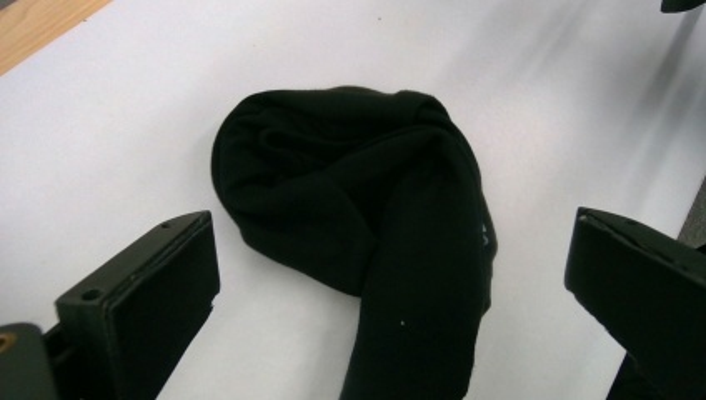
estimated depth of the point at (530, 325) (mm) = 243
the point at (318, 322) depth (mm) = 238
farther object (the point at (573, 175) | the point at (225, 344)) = point at (573, 175)
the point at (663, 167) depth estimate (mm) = 290
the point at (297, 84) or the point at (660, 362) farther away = point at (297, 84)
